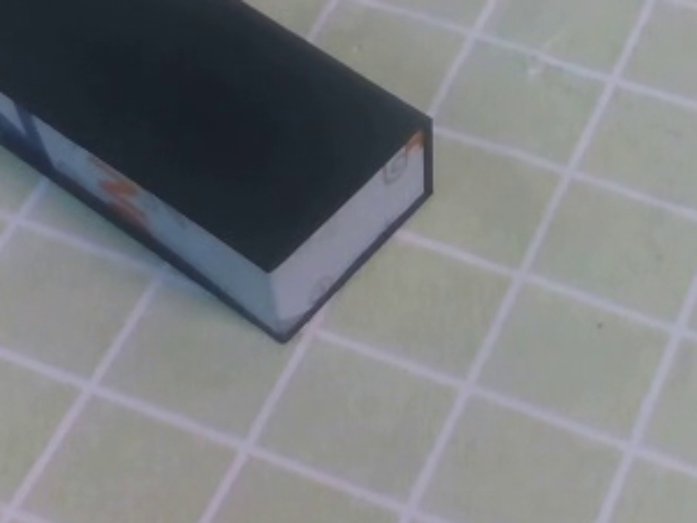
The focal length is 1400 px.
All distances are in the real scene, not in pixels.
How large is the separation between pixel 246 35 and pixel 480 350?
110 millimetres

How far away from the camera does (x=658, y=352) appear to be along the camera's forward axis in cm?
37.6

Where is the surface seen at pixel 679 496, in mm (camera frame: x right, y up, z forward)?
(85, -61, 353)

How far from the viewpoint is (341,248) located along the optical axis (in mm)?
383

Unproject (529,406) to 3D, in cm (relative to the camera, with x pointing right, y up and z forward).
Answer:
(4.8, -3.9, 37.0)

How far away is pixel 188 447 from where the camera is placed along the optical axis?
1.220 ft

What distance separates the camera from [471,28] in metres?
0.443

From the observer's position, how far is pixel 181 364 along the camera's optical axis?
0.386 metres

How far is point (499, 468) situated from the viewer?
0.361 m

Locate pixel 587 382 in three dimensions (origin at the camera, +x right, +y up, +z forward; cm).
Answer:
(6.4, -3.3, 37.3)

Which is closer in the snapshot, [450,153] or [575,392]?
[575,392]

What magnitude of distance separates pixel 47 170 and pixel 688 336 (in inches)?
7.43

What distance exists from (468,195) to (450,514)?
100mm

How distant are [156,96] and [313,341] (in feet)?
0.259

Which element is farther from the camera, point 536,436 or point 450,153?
point 450,153

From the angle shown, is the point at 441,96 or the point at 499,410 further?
the point at 441,96

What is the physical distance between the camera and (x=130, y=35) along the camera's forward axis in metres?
0.402

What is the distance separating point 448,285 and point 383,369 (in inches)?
1.25

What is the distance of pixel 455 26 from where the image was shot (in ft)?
1.458

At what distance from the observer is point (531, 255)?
0.396 m

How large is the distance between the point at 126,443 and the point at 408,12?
0.166 m
